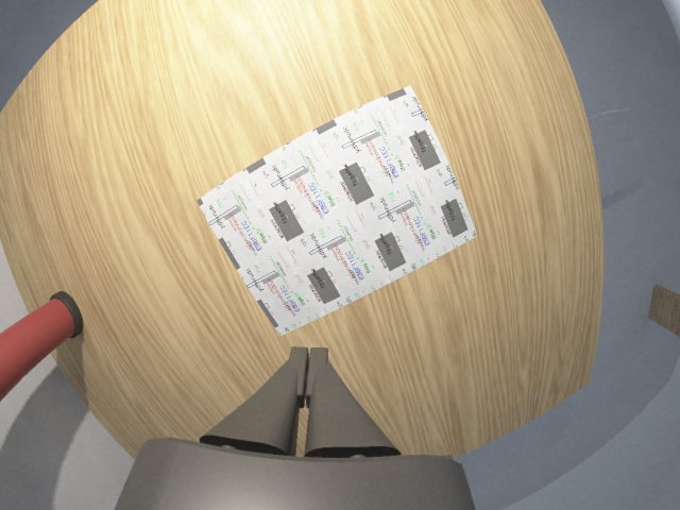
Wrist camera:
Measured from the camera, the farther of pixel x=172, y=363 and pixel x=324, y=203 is pixel x=172, y=363.
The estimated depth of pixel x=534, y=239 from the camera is 352 mm.
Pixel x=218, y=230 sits 331 mm from the camera.
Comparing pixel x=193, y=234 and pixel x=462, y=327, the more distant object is pixel x=462, y=327.
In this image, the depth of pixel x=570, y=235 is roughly 354 mm.
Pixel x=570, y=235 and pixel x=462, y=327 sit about 237 mm from each other.
